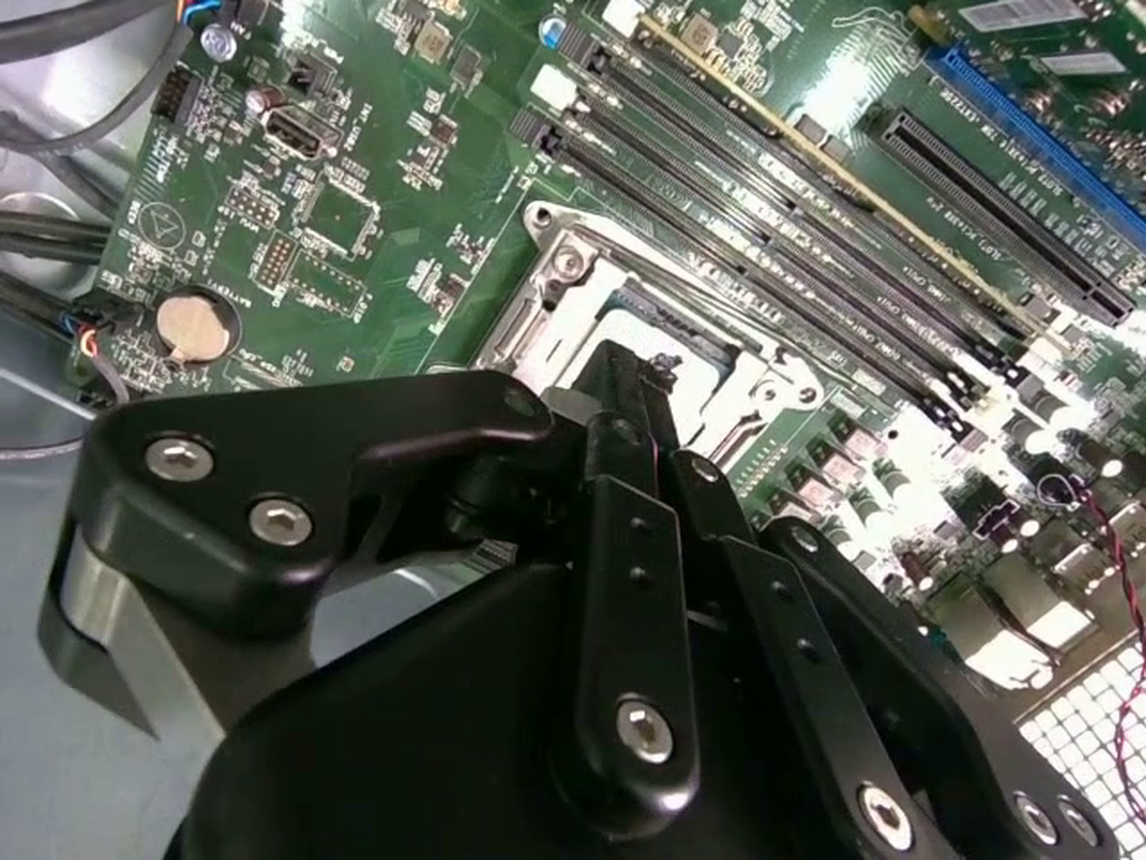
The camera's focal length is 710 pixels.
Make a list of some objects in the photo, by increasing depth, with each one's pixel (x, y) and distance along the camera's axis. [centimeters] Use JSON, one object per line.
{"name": "black expansion slot", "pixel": [539, 133], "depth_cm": 16.2}
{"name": "blue connector slot", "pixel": [946, 63], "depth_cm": 16.3}
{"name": "black expansion slot", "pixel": [668, 63], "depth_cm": 17.0}
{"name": "black expansion slot", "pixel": [638, 94], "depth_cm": 17.2}
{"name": "black expansion slot", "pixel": [1051, 262], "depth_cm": 18.6}
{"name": "green motherboard", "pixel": [933, 210], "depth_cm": 18.7}
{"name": "black expansion slot", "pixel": [824, 283], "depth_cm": 19.3}
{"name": "black cable", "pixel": [63, 169], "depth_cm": 19.6}
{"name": "black cable", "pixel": [122, 396], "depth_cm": 19.7}
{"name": "black cable", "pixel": [34, 224], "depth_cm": 19.9}
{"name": "black cable", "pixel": [54, 251], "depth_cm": 20.1}

